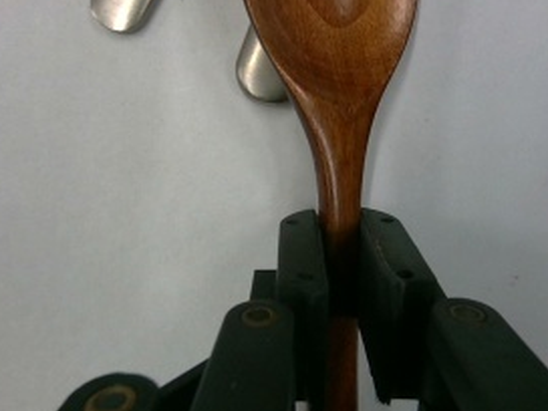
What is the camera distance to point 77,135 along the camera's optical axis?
0.112 meters

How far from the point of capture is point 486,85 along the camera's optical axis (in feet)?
0.349

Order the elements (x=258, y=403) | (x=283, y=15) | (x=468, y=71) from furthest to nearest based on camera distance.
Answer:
1. (x=468, y=71)
2. (x=283, y=15)
3. (x=258, y=403)

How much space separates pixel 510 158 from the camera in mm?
108

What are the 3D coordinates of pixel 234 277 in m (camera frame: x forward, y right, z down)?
(0.114, -0.010, 0.019)

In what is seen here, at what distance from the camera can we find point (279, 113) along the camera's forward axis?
109 millimetres

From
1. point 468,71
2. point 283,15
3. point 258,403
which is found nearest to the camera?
point 258,403

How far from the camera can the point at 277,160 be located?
0.110 meters

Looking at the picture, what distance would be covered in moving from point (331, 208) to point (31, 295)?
0.083 meters

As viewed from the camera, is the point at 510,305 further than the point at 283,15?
Yes

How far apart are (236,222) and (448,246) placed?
5.5 cm

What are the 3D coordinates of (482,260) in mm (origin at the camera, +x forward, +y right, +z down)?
(111, 55, 14)

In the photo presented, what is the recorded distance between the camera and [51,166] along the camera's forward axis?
11.3cm

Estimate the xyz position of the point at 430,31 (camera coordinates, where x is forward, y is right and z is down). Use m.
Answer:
(0.106, 0.038, -0.043)

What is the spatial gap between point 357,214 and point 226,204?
3.7 cm

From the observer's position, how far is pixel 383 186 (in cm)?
11.0

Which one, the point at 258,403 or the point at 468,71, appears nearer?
the point at 258,403

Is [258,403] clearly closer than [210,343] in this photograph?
Yes

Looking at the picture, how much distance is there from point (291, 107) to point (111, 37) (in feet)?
0.152

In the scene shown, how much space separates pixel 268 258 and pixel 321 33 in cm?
5.8

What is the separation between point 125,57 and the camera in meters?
0.109

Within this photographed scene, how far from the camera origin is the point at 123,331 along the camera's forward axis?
116mm
